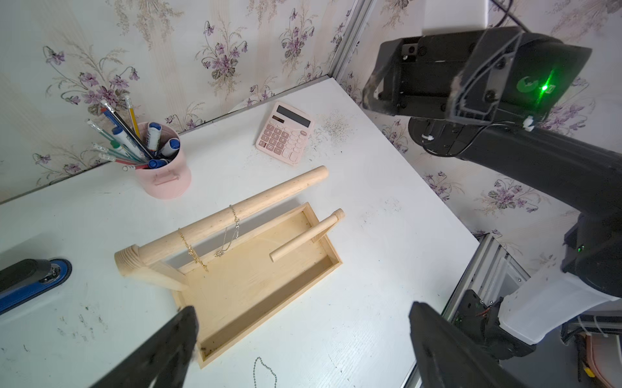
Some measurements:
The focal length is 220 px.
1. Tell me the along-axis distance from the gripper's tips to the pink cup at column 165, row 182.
298 mm
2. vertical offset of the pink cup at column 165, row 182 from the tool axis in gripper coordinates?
down 77 mm
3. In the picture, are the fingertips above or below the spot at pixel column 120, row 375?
above
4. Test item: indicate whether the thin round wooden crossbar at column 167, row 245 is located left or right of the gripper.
left
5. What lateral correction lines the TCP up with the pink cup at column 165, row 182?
left 257 mm
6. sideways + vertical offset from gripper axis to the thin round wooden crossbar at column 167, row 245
left 131 mm and down 47 mm
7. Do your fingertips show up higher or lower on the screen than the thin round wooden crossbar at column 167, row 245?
lower
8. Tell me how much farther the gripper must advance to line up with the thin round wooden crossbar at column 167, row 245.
98 mm
